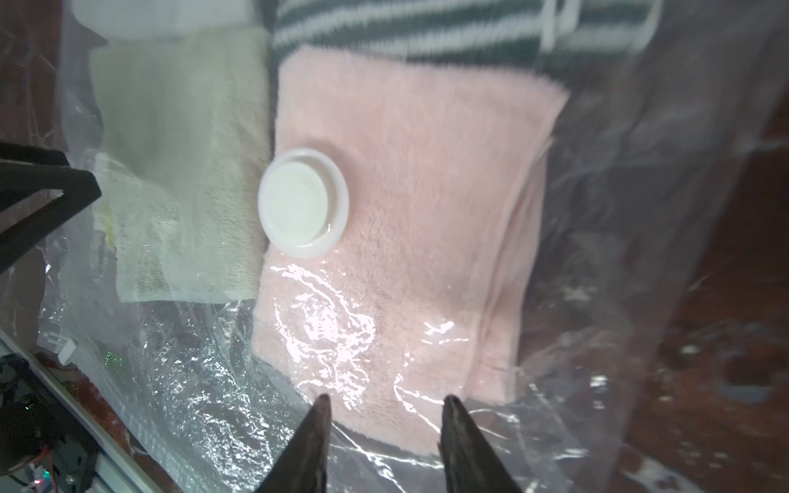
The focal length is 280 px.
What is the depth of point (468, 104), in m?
0.128
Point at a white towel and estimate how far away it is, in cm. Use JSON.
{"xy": [182, 95], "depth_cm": 18.6}
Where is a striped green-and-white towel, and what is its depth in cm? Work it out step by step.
Pixel: (428, 40)
Edge pixels: (274, 32), (654, 32)
Apparent size = 654 - 274 = 380 px
True size ≈ 20.3 cm
Depth = focal length · true size / apparent size = 280 · 20.3 / 380 = 15.0 cm
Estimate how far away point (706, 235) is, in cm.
13.1
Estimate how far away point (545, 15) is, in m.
0.146
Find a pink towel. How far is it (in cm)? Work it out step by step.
Pixel: (387, 322)
Edge pixels: (383, 440), (425, 65)
Apparent size = √((425 - 383)² + (440 - 65)²) = 377 px
True size ≈ 19.2 cm
Depth = focal length · true size / apparent size = 280 · 19.2 / 377 = 14.3 cm
